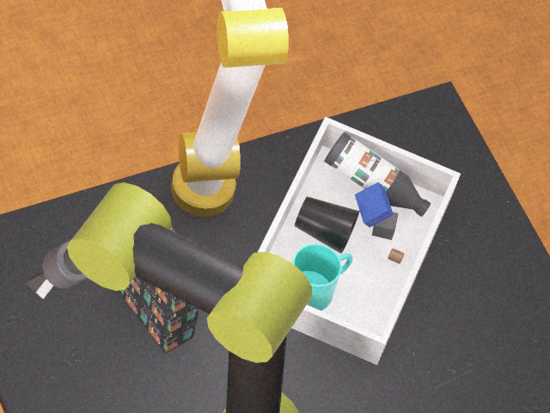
Compute the depth of the mug seen at [321, 271] in camera coordinates. Use metres. Answer in JSON. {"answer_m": 3.57}
What depth does the camera see the surface at [521, 162] at in metres? Answer in JSON. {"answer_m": 4.62}
As seen in the photo, which lies farther from the camera: the surface at [161, 161] or the box seen at [374, 205]? Answer in JSON. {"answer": "surface at [161, 161]"}
Has the block seen at [386, 227] got more than 3 m of space between it and the camera? Answer in JSON. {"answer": true}
The surface at [186, 77] vs the cup seen at [326, 222], which is nearer the lens? Answer in JSON. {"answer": "cup seen at [326, 222]"}
How far does the camera sit from the surface at [308, 226] in metres? Answer in JSON. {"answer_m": 3.57}
